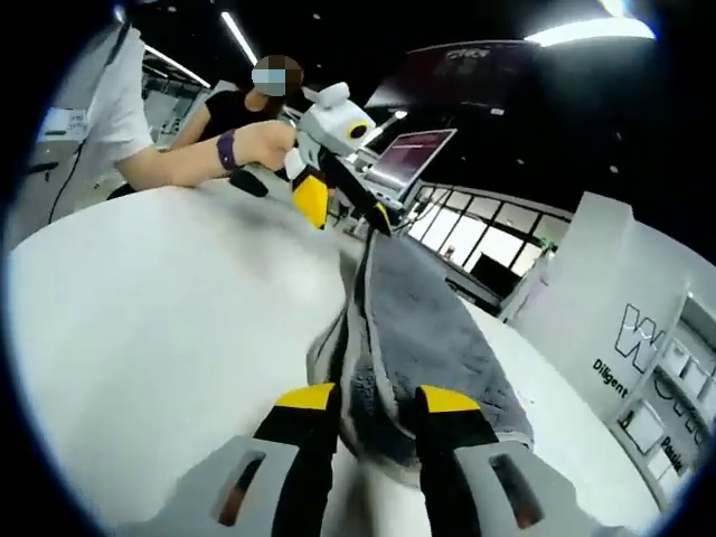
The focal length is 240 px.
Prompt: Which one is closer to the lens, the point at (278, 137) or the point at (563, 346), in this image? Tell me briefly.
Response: Looks like the point at (278, 137).

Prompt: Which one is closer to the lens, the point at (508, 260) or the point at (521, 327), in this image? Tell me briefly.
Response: Looks like the point at (521, 327).

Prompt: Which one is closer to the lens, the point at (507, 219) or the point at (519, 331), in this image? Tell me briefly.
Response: Looks like the point at (519, 331).

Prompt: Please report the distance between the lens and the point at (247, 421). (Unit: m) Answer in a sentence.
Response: It's about 0.08 meters away.

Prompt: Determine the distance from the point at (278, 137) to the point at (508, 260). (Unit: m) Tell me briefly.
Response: Close to 4.13 meters.

